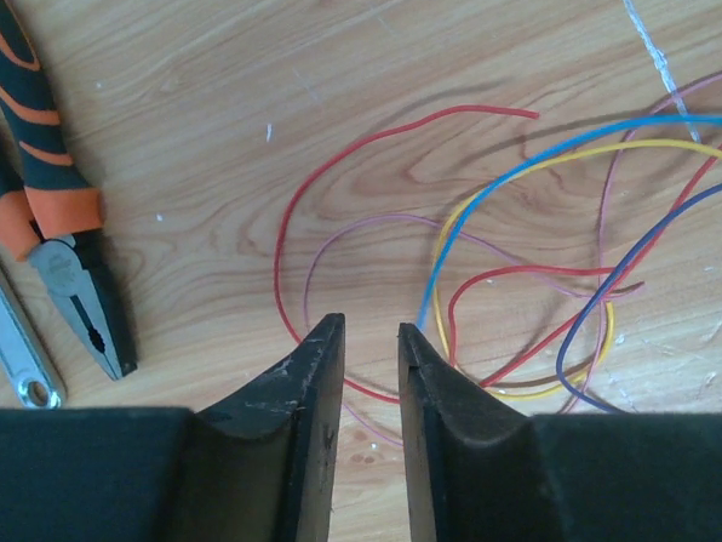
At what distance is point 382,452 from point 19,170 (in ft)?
0.679

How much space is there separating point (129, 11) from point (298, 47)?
0.077m

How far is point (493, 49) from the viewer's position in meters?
0.155

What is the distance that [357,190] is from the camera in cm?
17.9

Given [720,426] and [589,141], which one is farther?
[589,141]

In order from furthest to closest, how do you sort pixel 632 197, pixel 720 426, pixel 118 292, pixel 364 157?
1. pixel 118 292
2. pixel 364 157
3. pixel 632 197
4. pixel 720 426

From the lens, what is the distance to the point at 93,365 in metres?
0.236

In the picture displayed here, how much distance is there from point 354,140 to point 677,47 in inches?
4.20

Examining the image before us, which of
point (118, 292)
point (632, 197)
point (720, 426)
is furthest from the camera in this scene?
point (118, 292)

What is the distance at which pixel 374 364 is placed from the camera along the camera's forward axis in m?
0.191

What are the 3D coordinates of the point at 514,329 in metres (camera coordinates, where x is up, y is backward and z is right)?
(-0.021, -0.172, 0.056)

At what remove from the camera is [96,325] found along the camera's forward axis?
211 mm

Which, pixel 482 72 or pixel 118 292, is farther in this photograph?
pixel 118 292

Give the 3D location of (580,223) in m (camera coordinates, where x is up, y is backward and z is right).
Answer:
(0.016, -0.158, 0.075)

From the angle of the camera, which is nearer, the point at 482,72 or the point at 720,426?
the point at 720,426

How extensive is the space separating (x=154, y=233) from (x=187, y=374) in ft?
0.216

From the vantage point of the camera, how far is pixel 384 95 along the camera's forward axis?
0.169m

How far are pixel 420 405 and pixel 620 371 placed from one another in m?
0.111

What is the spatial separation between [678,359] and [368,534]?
0.478 feet

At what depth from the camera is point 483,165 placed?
0.164m

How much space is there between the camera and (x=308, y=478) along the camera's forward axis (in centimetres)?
9.0

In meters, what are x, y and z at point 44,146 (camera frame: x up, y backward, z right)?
(0.052, -0.198, -0.132)

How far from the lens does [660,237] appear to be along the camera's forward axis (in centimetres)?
15.2
